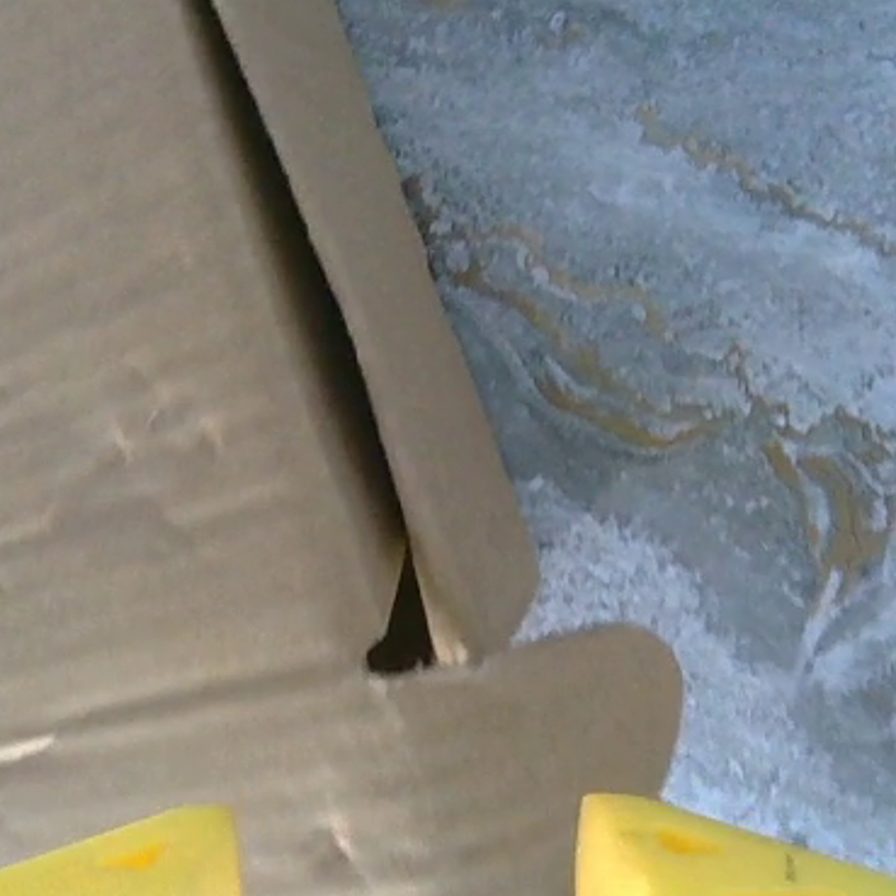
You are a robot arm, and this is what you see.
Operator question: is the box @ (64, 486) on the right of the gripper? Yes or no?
no

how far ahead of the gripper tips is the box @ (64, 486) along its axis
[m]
0.080 meters

